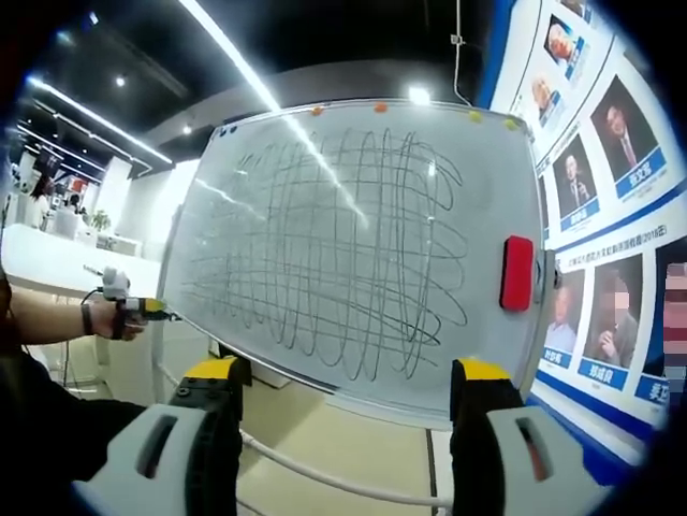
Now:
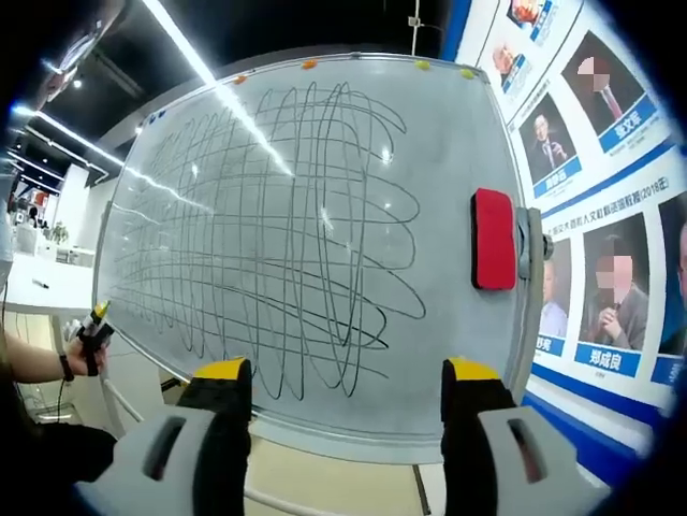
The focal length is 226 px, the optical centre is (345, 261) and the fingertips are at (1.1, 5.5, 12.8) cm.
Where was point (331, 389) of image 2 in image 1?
[396, 373]
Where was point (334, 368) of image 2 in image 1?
[401, 357]
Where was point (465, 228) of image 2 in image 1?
[498, 264]
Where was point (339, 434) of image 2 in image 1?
[398, 409]
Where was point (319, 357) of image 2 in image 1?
[391, 349]
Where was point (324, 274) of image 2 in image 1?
[401, 291]
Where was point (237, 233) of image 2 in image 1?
[332, 255]
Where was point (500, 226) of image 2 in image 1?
[522, 264]
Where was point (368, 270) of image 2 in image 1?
[432, 290]
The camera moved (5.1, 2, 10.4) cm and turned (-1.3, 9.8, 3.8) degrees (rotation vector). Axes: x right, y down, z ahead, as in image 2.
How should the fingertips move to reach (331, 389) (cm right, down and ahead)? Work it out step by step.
Same point in image 1: (396, 373)
Lens distortion: too large to triangulate
Depth ≈ 21.9 cm
Right of the camera ≈ -1.6 cm
Down from the camera ≈ 14.1 cm
Offset = (right, down, depth) - fingertips = (-1.6, 14.1, 21.9) - (1.1, 5.5, 12.8) = (-2.7, 8.6, 9.1) cm
Between the fingers? no
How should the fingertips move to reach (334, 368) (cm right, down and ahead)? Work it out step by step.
Same point in image 1: (401, 357)
Lens distortion: too large to triangulate
Depth ≈ 22.2 cm
Right of the camera ≈ -1.2 cm
Down from the camera ≈ 11.4 cm
Offset = (right, down, depth) - fingertips = (-1.2, 11.4, 22.2) - (1.1, 5.5, 12.8) = (-2.3, 5.9, 9.4) cm
Between the fingers? no
